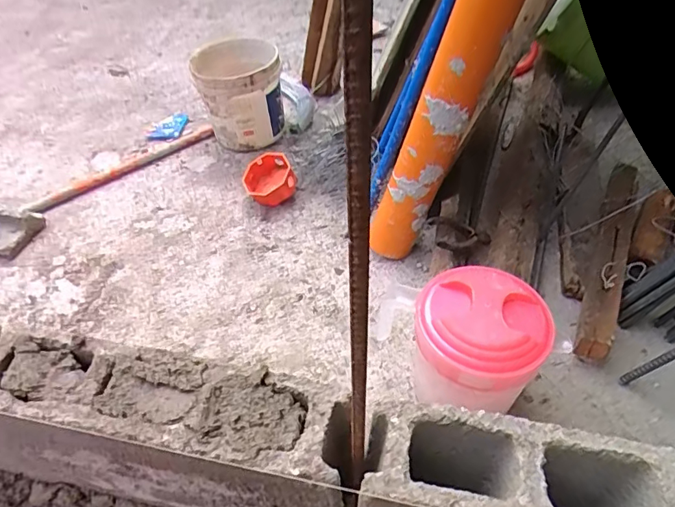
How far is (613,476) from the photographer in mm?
464

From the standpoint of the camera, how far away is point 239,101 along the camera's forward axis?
1.034 m

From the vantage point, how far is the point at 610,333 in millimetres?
720

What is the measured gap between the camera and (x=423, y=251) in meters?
0.933

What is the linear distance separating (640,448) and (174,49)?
1.611 m

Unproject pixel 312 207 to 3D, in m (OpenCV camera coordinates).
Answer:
(-0.051, -0.095, 1.023)

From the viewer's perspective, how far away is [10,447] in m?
0.548

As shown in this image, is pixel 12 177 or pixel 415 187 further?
pixel 12 177

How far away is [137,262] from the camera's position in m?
0.955

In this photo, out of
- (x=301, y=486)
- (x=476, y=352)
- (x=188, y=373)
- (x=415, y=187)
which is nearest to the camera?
(x=301, y=486)

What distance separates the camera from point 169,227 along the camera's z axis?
1.011 m

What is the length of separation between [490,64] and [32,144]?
1198mm

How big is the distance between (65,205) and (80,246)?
0.140m

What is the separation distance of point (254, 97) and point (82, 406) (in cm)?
74.2

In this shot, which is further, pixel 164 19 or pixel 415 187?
pixel 164 19

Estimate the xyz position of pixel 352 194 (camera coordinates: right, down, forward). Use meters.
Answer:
(0.007, -0.027, 0.228)

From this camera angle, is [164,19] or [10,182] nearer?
[10,182]

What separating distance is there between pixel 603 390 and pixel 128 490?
654 mm

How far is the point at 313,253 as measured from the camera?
37.33 inches

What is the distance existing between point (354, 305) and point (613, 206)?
0.785 m

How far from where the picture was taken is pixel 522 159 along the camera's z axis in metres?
1.009

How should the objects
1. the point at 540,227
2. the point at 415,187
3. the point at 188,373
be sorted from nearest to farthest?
the point at 188,373, the point at 415,187, the point at 540,227

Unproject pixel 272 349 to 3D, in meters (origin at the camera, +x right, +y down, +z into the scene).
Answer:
(-0.103, 0.153, 0.799)
